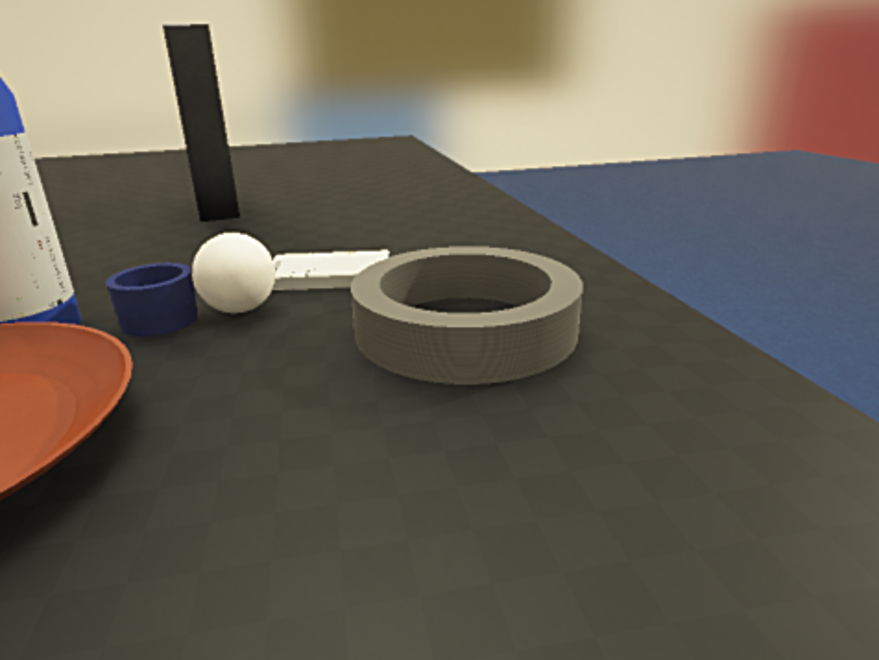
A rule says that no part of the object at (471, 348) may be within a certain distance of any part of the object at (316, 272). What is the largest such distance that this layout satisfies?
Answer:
Approx. 2 centimetres
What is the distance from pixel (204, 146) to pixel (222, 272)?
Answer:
Approx. 23 centimetres
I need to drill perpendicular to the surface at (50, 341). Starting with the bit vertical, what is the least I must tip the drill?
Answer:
Approx. 36 deg
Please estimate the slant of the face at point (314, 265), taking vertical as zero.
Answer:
Approx. 90 deg
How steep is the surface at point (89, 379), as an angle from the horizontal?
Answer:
Approx. 27 deg
